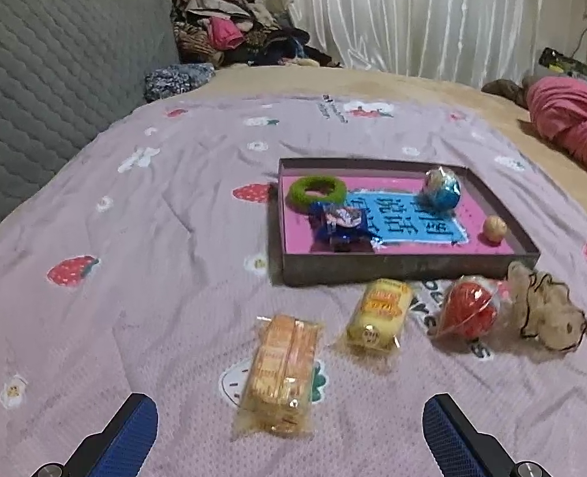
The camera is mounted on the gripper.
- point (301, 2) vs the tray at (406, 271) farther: point (301, 2)
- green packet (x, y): no green packet in this image
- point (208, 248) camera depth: 0.38 m
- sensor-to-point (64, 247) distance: 0.38 m
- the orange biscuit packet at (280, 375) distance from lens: 0.22 m
